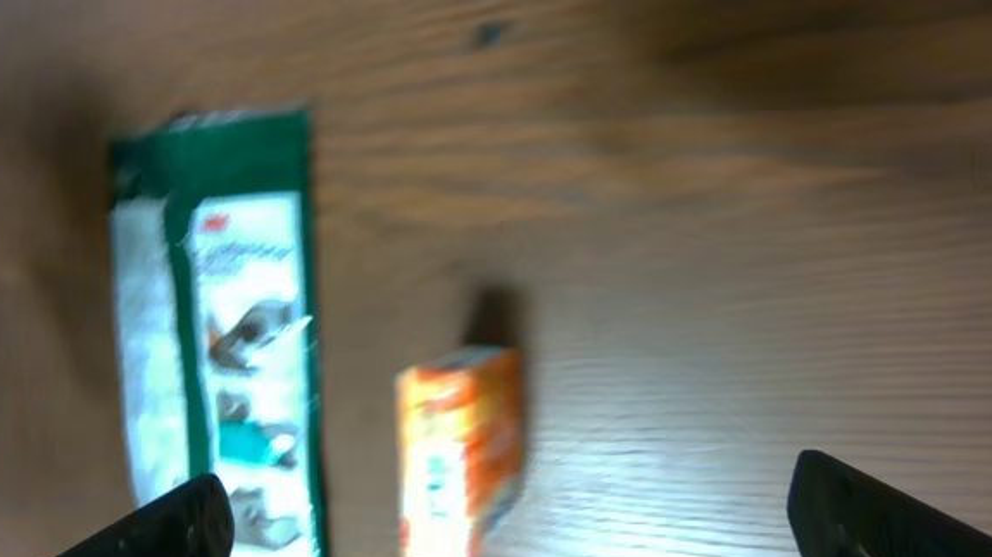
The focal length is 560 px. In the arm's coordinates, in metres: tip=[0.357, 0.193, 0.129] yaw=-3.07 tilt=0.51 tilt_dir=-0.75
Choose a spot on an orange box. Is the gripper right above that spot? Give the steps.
Orange box: pixel (459, 397)
Spot straight below the gripper: (622, 375)
Offset right in the picture ≈ -0.048 m
Offset up in the picture ≈ -0.003 m
Picture right, in the arm's axes = (cos(yaw), sin(yaw)) = (cos(-3.07), sin(-3.07)) = (-0.997, -0.072)
Picture up, in the arm's axes = (-sin(yaw), cos(yaw)) = (0.072, -0.997)
Move = offset right × picture right + offset up × picture up = -0.048 × (-0.997, -0.072) + (-0.003) × (0.072, -0.997) = (0.048, 0.006) m
New position = tip + move = (0.357, 0.193) + (0.048, 0.006) = (0.405, 0.199) m
Length of the move = √(0.048² + 0.006²) = 0.048 m
Lined up (within 0.02 m)? 0.048 ≥ 0.02, so no
